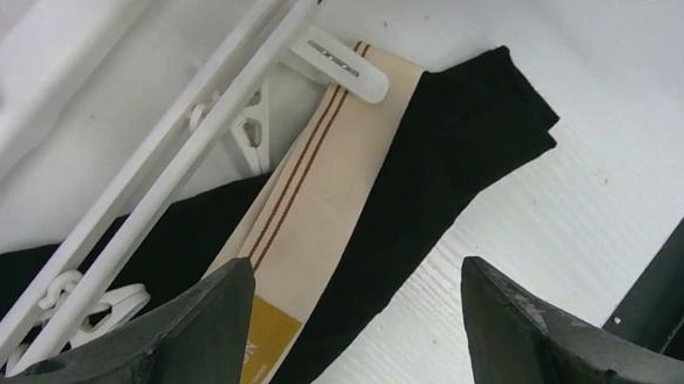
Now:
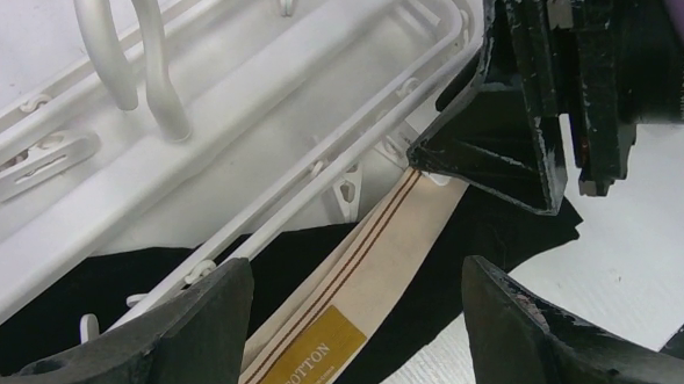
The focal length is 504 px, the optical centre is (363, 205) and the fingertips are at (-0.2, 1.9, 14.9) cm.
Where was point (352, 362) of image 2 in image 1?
[288, 355]
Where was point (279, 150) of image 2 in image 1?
[159, 80]
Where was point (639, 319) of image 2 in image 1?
[630, 226]
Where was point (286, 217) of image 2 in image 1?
[173, 182]
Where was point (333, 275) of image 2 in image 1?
[247, 252]
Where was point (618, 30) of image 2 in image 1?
out of view
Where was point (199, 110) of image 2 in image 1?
[7, 60]
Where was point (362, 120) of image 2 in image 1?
[256, 27]
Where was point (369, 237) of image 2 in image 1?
[287, 192]
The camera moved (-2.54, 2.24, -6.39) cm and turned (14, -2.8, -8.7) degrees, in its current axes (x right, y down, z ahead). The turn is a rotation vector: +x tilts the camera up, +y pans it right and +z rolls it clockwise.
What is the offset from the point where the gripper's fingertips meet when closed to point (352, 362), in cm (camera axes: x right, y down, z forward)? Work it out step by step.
In image 1: (288, 355)
Lens distortion: small
Corrected for the turn = (288, 355) rotated by (-14, 2.8, 8.7) degrees = (272, 487)
Parallax in y = 487 - 362 = 125 px
Pixels from centre = 487 - 205 = 282 px
Depth = (focal length * move down - pixels from centre * move ahead) / parallax = (504 * 2.24 - 282 * (-6.39)) / 125 = (1128.96 - (-1801.98)) / 125 = 2930.94 / 125 = 23.4 cm
Right of the camera = (x - centre x) * depth / focal length = (352 - 363) * 23.4 / 504 = -0.5 cm
Down from the camera = (y - centre y) * depth / focal length = (362 - 205) * 23.4 / 504 = 7.3 cm
Offset = (right, down, depth) - fingertips = (-0.5, 7.3, 23.4) - (-0.2, 1.9, 14.9) = (-0.3, 5.4, 8.5) cm
If I closed now, would that point be between the fingertips? no
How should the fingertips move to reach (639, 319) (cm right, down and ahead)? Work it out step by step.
In image 1: (630, 226)
Lens distortion: small
Corrected for the turn = (630, 226) rotated by (-14, 2.8, 8.7) degrees = (661, 402)
Parallax in y = 402 - 319 = 83 px
Pixels from centre = 402 - 205 = 197 px
Depth = (focal length * move down - pixels from centre * move ahead) / parallax = (504 * 2.24 - 197 * (-6.39)) / 83 = (1128.96 - (-1258.83)) / 83 = 2387.79 / 83 = 28.8 cm
Right of the camera ≈ 15.9 cm
Down from the camera ≈ 6.6 cm
Offset = (right, down, depth) - fingertips = (15.9, 6.6, 28.8) - (-0.2, 1.9, 14.9) = (16.1, 4.7, 13.9) cm
If I closed now, would that point be between the fingertips? no
